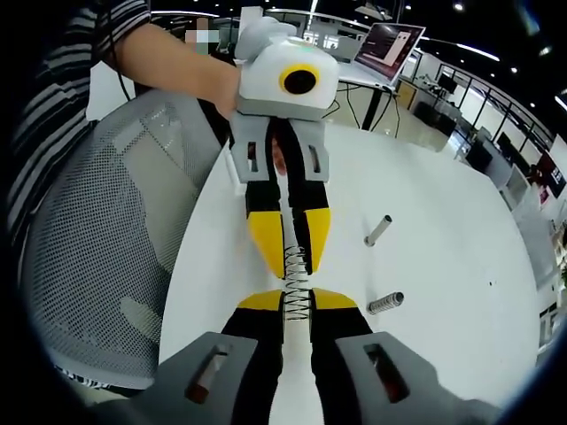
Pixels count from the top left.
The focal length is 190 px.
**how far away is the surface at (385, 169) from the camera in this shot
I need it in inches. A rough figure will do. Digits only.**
15

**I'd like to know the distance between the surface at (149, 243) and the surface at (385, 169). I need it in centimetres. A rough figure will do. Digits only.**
46

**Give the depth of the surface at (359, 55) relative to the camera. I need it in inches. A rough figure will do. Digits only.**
21

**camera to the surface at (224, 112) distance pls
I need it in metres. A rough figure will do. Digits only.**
0.17

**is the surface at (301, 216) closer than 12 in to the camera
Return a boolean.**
true

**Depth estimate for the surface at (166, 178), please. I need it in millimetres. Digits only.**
231

